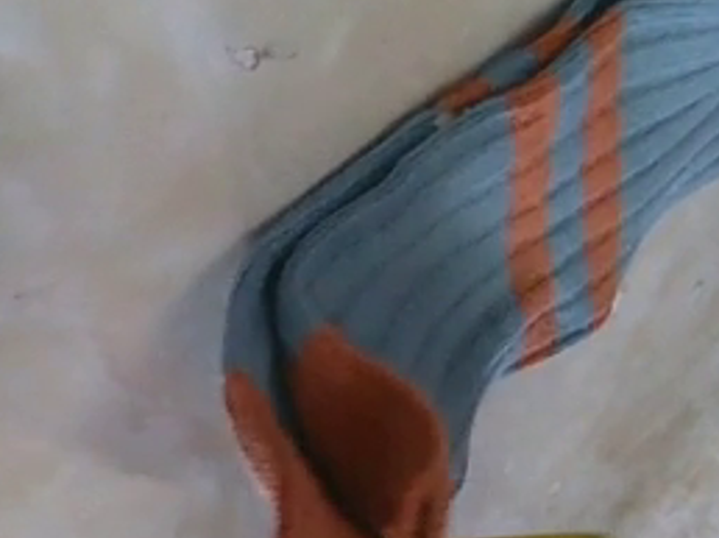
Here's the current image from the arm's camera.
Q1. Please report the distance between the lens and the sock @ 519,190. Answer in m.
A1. about 0.209 metres

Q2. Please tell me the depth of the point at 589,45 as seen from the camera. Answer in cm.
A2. about 20.4 centimetres

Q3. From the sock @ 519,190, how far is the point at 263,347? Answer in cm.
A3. about 6.0 centimetres

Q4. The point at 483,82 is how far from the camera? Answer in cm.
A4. about 19.6 centimetres

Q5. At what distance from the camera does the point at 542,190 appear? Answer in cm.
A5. about 21.5 centimetres

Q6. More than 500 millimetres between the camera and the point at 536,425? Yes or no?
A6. no

